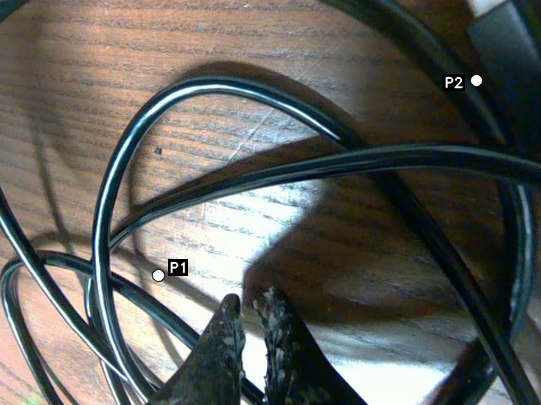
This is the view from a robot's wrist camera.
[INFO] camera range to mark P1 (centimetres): 10.8
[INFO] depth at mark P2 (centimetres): 6.3
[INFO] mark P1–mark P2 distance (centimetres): 9.2
